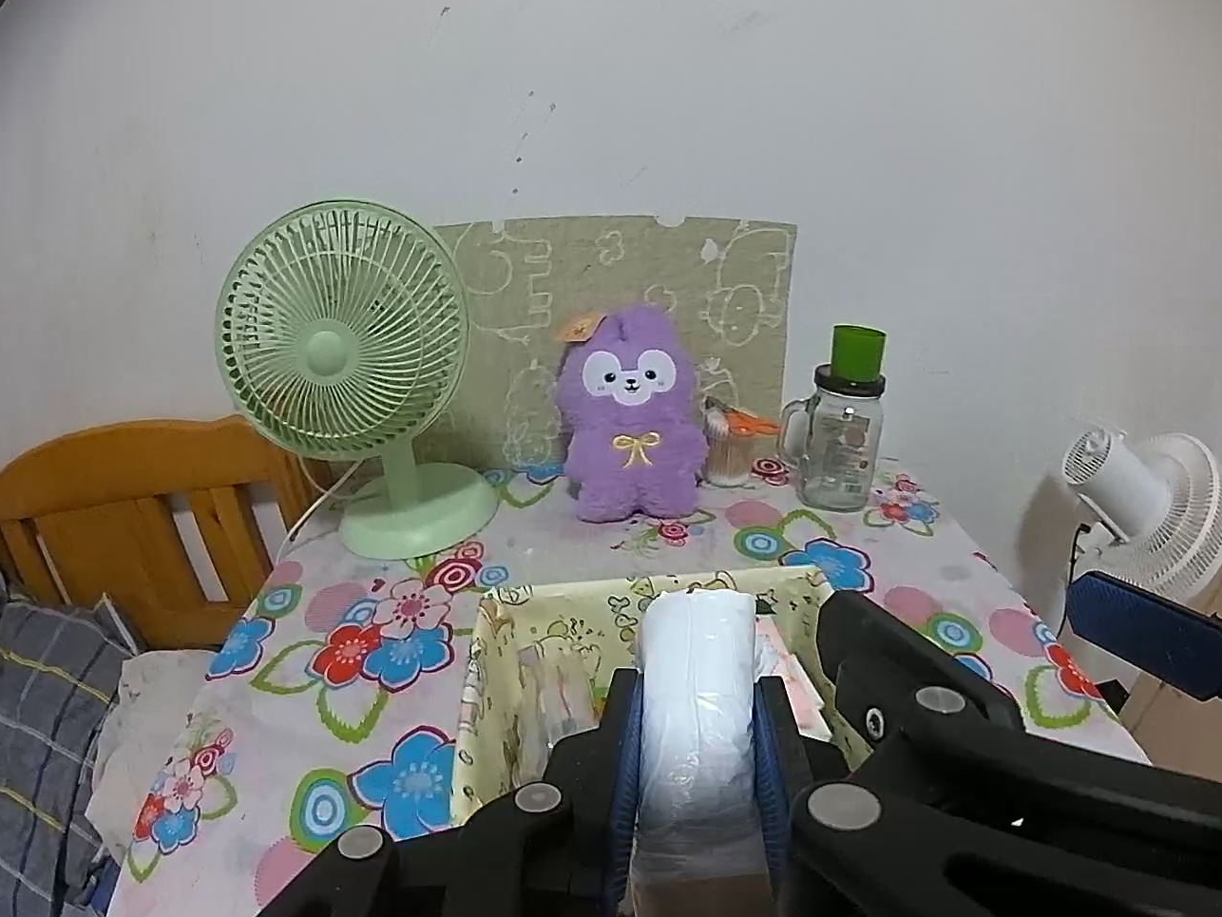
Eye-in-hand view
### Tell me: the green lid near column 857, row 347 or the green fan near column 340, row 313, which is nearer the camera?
the green fan

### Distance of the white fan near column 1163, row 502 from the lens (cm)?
61.0 centimeters

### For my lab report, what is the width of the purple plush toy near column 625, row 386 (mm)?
121 millimeters

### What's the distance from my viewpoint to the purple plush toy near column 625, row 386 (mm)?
544 millimeters

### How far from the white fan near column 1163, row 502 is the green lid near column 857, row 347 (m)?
0.516 meters

